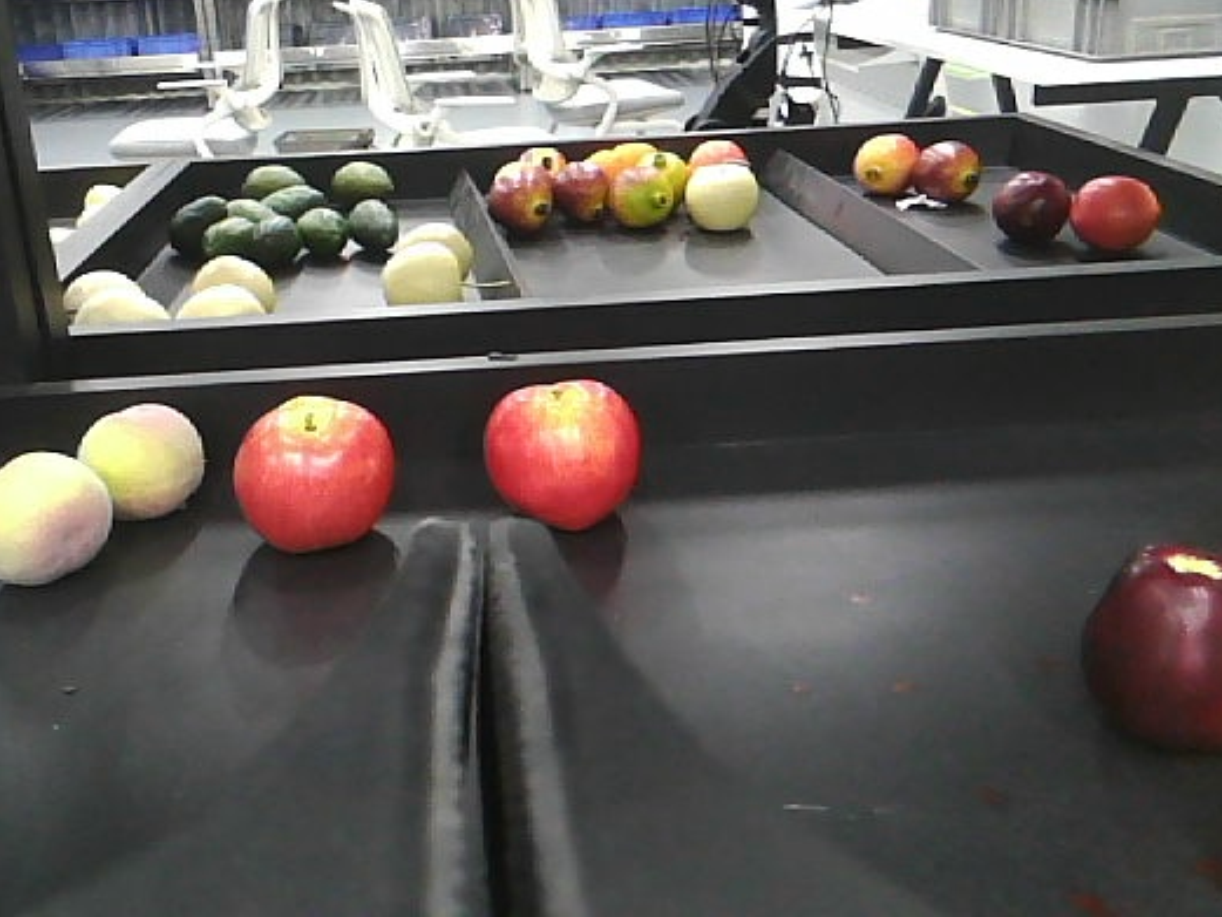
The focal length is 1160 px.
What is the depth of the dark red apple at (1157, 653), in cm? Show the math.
Physical size: about 8.5 cm
Endpoints: (1157, 545), (1157, 746)
Size in the image = 746 - 545 = 201 px
Distance = focal length * physical size / size in the image = 1160 * 8.5 / 201 = 49.1 cm
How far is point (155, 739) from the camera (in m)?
0.56
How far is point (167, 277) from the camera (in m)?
1.27
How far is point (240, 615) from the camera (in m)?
0.66
